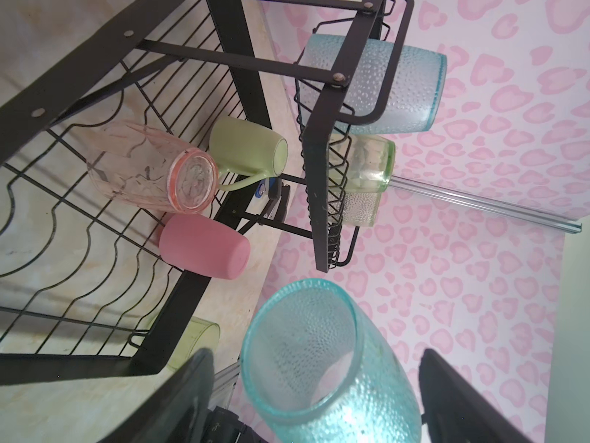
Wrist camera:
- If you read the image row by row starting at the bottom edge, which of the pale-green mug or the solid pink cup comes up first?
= the solid pink cup
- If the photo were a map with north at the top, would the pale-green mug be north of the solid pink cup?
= yes
